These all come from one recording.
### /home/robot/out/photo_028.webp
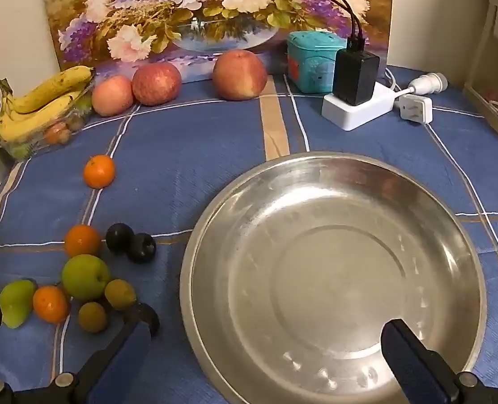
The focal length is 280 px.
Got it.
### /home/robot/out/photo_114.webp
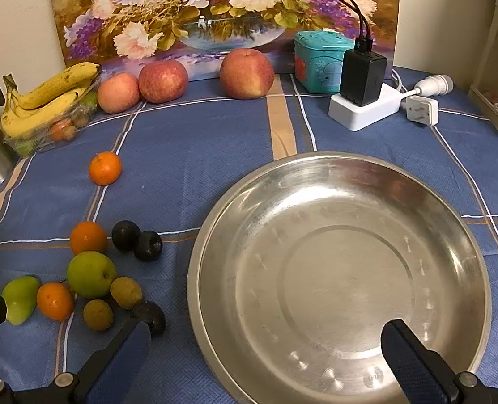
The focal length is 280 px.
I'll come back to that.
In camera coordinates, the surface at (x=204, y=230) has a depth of 19.7 centimeters.
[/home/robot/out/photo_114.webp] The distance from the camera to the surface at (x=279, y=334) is 17.4 centimeters.
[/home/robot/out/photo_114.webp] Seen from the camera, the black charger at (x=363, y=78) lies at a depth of 27.2 centimeters.
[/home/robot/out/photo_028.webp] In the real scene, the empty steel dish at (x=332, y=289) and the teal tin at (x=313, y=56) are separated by 30.1 centimeters, point to point.
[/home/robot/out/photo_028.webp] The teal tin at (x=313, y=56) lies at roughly 33.1 centimeters from the camera.
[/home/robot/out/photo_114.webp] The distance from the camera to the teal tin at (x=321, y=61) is 33.3 centimeters.
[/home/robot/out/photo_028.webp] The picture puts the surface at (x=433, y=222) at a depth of 20.2 centimeters.
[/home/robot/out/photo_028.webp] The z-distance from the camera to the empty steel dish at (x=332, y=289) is 19.3 centimeters.
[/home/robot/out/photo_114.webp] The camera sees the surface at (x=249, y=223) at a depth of 22.4 centimeters.
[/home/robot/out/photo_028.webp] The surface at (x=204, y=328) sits 15.6 centimeters from the camera.
